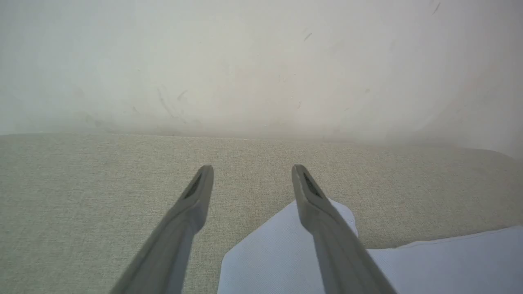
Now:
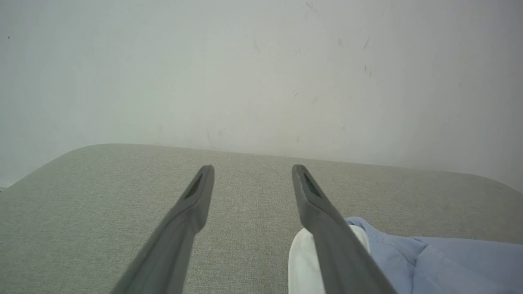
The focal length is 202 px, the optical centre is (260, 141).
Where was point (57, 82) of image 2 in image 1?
out of view
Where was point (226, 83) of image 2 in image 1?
[195, 28]
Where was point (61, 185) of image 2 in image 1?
out of view
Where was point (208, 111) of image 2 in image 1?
[169, 72]
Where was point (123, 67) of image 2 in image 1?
[5, 0]
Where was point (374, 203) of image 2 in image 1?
[418, 282]
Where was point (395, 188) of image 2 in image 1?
[441, 239]
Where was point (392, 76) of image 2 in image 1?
[467, 36]
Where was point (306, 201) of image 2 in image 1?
on the gripper
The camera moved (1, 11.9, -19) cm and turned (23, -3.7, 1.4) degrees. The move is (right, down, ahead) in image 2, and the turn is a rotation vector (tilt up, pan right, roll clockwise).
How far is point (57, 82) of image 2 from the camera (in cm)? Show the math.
Same point in image 1: out of view, so can't triangulate
Depth ~ 54.5 cm
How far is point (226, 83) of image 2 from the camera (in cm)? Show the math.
Same point in image 1: (195, 28)
Lens distortion: small
Corrected for the turn = (195, 28) rotated by (-23, 3.7, -1.4) degrees = (215, 121)
Disparity in y = 121 - 83 = 38 px
Pixels from centre = 121 - 141 = -20 px
Depth = (focal length * move down - pixels from centre * move ahead) / disparity = (202 * 11.9 - (-20) * (-19)) / 38 = (2403.8 - 380) / 38 = 2023.8 / 38 = 53.3 cm
